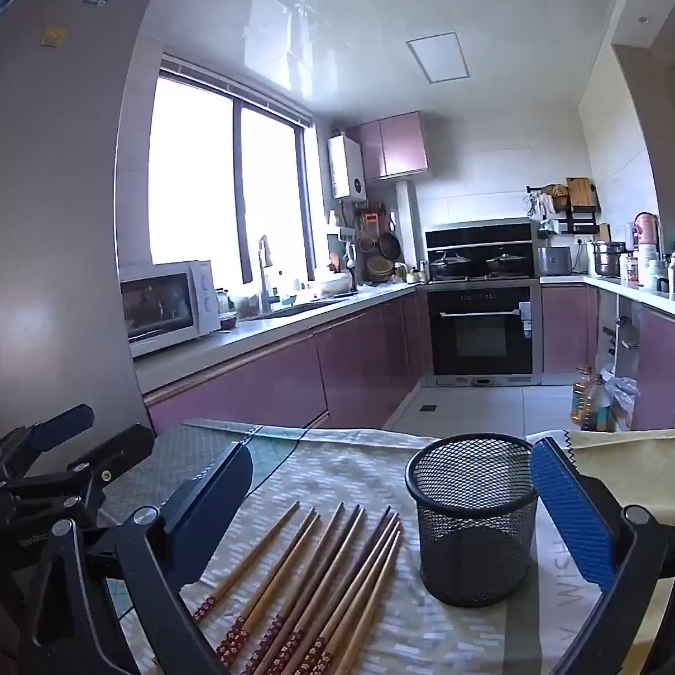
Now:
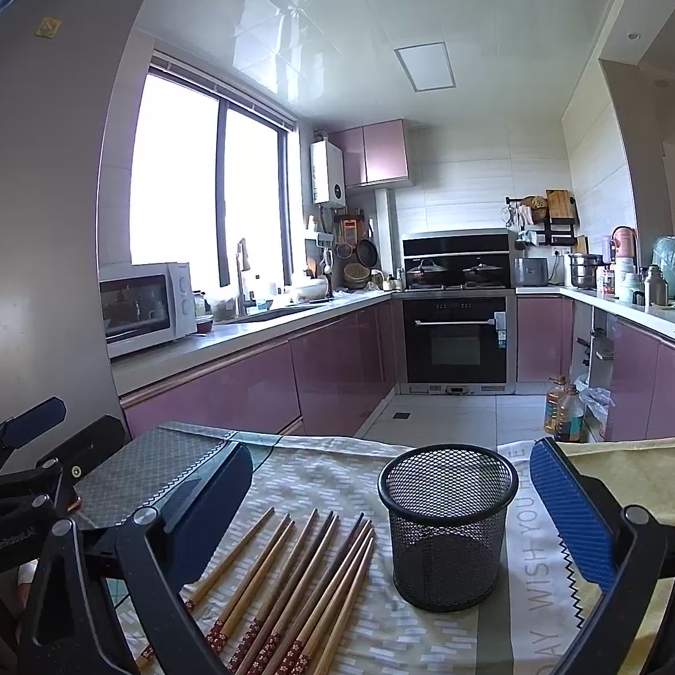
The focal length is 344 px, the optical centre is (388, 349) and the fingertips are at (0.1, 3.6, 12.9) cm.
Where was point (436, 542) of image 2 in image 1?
[465, 535]
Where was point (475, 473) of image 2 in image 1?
[504, 463]
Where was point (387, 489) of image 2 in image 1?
[414, 480]
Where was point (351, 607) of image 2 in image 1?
[376, 603]
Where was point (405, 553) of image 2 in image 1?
[432, 546]
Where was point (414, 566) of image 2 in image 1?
[442, 560]
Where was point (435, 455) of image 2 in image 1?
[464, 445]
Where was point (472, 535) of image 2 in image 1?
[501, 527]
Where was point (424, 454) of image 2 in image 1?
[452, 444]
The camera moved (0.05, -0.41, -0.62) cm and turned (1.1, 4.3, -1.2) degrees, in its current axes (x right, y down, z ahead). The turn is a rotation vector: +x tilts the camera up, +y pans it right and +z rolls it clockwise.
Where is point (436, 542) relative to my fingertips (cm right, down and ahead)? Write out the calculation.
In image 1: (465, 535)
Lens distortion: too large to triangulate
Depth ≈ 17.2 cm
Right of the camera ≈ 2.7 cm
Down from the camera ≈ 11.0 cm
Offset = (right, down, depth) - fingertips = (2.7, 11.0, 17.2) - (0.1, 3.6, 12.9) = (2.6, 7.4, 4.3) cm
Between the fingers? no
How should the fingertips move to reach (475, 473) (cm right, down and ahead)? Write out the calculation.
In image 1: (504, 463)
Lens distortion: small
Without the rotation = (504, 463) rotated by (-1.1, -4.3, 1.2) degrees = (474, 470)
Shift in y = 470 - 473 = -3 px, too small to triangulate
Depth ≈ 22.7 cm
Right of the camera ≈ 6.1 cm
Down from the camera ≈ 8.8 cm
Offset = (right, down, depth) - fingertips = (6.1, 8.8, 22.7) - (0.1, 3.6, 12.9) = (6.0, 5.2, 9.8) cm
Between the fingers? no
